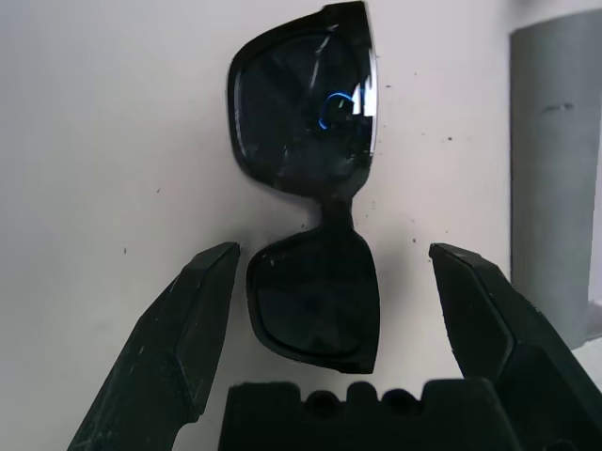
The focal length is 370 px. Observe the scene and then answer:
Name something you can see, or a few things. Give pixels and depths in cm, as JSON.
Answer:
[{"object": "black sunglasses", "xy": [310, 188], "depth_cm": 13.2}]

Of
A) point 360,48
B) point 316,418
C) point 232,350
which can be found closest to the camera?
point 316,418

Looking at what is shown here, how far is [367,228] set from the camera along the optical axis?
0.16 m

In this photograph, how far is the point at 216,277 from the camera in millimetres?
103

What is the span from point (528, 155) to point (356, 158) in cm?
9.3

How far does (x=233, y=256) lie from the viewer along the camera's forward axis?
11.8 cm

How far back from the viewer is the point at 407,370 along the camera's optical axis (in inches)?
7.50

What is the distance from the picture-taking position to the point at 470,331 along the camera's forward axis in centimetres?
9.6

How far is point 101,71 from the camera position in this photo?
117mm

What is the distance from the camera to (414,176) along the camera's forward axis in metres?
0.16

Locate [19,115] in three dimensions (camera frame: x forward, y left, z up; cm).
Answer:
(11.4, 8.7, 3.4)

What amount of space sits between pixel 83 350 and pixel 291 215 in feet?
0.31

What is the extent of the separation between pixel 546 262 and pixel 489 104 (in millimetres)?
78

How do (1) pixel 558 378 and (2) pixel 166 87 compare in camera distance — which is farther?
(2) pixel 166 87

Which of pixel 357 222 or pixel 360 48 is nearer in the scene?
pixel 360 48

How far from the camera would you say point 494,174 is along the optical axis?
0.17 meters

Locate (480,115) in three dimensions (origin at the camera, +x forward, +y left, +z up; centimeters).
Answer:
(16.2, -8.0, 4.8)

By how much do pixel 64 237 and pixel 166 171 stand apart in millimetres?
42
